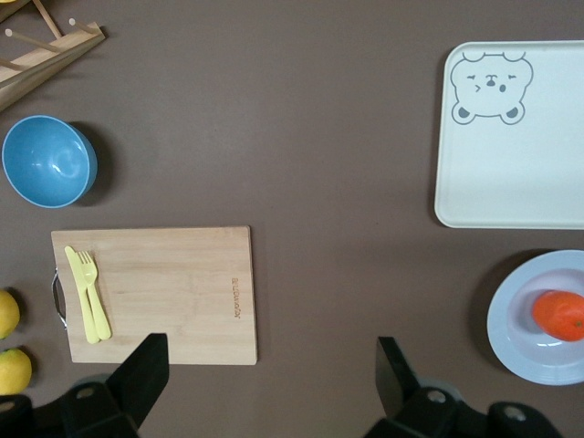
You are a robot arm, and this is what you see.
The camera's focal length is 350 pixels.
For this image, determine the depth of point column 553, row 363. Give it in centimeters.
56.2 cm

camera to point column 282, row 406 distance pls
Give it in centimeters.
62.3 cm

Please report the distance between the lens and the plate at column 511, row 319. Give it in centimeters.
55.3 cm

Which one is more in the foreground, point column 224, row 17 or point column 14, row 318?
point column 224, row 17

